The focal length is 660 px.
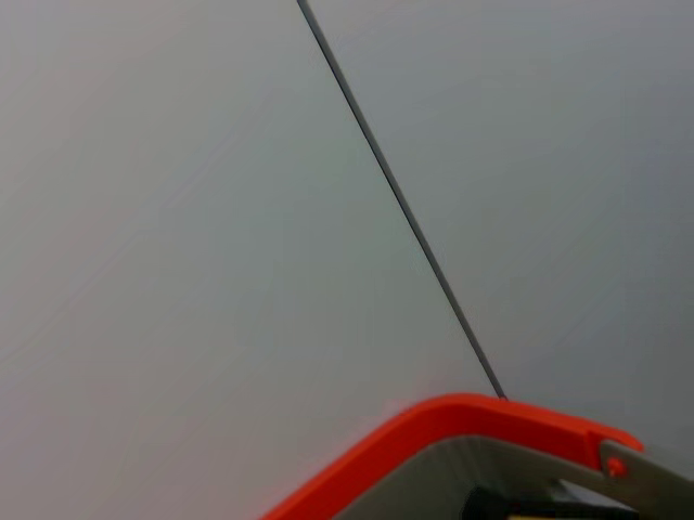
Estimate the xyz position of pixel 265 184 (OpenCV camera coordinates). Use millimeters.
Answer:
(-36, -38, 321)

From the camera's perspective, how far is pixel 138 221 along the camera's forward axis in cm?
30.6

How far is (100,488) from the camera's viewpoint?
0.32m

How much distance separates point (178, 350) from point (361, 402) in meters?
0.10

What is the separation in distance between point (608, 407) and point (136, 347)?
280 mm

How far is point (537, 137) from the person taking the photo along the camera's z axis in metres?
0.35

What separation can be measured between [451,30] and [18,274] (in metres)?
0.23

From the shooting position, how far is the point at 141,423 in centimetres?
32.1

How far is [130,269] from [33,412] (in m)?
0.08

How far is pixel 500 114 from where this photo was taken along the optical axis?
34.1 cm

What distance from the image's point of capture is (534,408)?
34.3 cm

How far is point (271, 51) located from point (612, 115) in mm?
181

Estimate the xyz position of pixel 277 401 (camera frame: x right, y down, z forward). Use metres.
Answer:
(-0.033, 0.072, 0.344)

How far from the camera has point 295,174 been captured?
0.32 meters

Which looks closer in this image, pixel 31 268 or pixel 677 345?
pixel 31 268

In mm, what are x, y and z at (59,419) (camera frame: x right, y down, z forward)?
(-130, 73, 309)

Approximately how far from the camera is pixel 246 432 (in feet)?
1.12

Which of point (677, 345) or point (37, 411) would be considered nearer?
point (37, 411)

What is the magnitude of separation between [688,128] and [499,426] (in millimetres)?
189

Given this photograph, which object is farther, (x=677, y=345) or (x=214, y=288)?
(x=677, y=345)

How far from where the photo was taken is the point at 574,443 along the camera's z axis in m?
0.31
